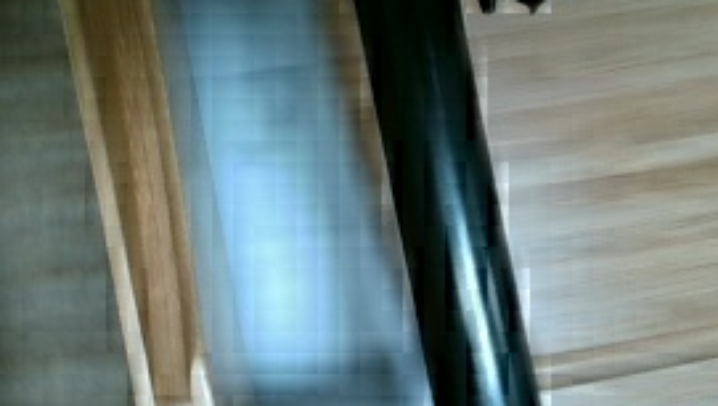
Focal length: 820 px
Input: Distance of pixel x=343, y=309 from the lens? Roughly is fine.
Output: 0.23 m
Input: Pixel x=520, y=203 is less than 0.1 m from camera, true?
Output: nope
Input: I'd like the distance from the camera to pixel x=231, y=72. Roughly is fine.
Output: 0.23 m
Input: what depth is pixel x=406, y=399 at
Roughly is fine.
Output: 0.23 m
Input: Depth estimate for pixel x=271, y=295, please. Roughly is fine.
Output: 0.23 m
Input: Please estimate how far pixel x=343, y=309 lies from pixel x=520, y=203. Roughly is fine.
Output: 0.06 m
